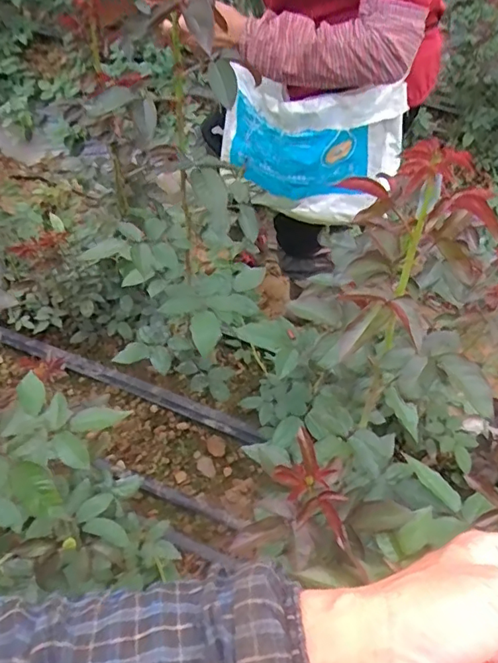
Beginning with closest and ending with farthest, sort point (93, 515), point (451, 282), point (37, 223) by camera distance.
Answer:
point (451, 282) → point (93, 515) → point (37, 223)

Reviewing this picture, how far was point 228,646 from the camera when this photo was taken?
0.222m

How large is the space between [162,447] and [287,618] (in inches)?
32.95

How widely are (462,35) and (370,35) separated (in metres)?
1.523

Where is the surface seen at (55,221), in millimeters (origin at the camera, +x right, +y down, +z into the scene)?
(-455, -260, 1242)

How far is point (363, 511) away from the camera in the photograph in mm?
464

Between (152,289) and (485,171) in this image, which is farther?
(485,171)

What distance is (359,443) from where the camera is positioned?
19.32 inches

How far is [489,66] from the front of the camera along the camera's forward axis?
161.1 cm

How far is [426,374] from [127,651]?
0.946ft

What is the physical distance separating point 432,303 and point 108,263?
700 mm

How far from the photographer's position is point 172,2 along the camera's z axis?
460mm

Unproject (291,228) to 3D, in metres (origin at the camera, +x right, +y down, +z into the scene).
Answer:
(0.108, -0.261, 1.336)

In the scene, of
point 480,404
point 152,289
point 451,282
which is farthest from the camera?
point 152,289

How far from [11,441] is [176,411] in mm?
677

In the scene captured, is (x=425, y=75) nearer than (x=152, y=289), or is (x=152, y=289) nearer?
(x=152, y=289)

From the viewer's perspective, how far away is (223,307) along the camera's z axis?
0.758 m

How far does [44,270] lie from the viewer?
0.915 metres

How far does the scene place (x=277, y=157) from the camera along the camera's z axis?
1.058 metres

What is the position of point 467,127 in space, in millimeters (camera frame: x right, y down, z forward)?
(694, -650, 1675)

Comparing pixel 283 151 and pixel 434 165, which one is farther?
pixel 283 151

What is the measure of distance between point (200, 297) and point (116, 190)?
38.8 centimetres

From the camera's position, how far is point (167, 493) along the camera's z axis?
96.3cm
